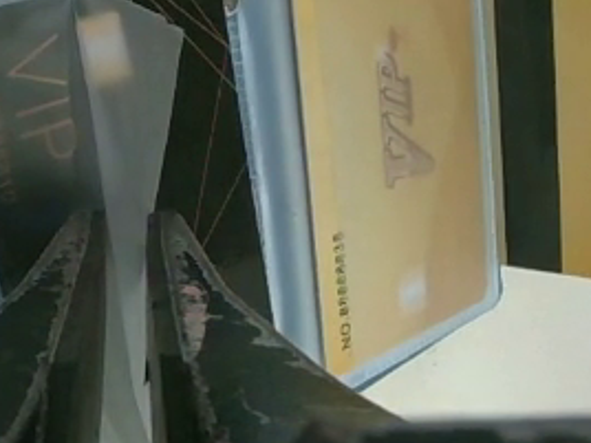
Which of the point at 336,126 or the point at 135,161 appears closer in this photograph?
the point at 135,161

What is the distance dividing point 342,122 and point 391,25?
2.3 cm

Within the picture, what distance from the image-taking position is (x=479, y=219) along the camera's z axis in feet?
0.745

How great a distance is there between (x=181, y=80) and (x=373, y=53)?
49 millimetres

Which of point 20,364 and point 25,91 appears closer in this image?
point 20,364

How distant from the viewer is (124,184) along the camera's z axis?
0.153 m

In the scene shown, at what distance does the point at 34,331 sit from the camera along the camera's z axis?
94 mm

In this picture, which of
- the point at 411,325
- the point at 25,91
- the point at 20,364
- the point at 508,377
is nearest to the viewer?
the point at 20,364

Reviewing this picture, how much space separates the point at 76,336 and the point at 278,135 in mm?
88

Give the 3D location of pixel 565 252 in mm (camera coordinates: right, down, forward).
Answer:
(59, 6, 230)

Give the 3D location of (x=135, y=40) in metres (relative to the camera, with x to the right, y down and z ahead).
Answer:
(-0.026, -0.029, 0.151)

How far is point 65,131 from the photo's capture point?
0.144 m

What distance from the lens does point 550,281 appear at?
11.09 inches

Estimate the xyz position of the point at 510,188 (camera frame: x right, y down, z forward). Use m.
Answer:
(0.048, -0.008, 0.230)

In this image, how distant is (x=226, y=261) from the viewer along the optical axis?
0.172m

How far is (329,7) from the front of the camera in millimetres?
182

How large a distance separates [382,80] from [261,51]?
0.033 metres

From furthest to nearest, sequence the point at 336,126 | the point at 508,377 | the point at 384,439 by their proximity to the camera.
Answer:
the point at 508,377
the point at 336,126
the point at 384,439

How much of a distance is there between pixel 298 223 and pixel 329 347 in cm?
2.8

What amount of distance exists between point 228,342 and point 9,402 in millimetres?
23

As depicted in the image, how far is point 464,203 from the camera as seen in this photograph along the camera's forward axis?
8.74 inches

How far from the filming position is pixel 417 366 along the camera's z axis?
0.239m

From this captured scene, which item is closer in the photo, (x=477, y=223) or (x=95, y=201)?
(x=95, y=201)
